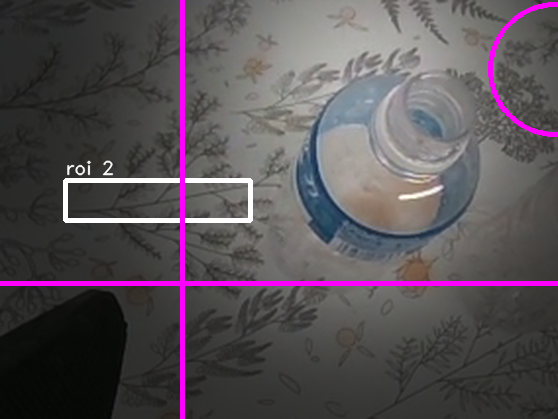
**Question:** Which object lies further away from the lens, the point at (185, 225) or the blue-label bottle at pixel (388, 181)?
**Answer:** Farther: the point at (185, 225)

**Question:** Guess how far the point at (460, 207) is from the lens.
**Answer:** Roughly 10.8 inches.

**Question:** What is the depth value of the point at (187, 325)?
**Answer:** Close to 14.2 inches.

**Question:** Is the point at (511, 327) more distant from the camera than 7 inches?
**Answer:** Yep

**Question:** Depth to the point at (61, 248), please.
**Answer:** I'd estimate 14.3 inches.

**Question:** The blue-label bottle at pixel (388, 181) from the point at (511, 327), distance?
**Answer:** 6.4 inches

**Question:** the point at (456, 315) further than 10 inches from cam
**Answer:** Yep

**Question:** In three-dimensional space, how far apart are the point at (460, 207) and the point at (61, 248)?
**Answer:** ~7.4 inches

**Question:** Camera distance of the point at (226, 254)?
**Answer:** Its depth is about 14.7 inches.

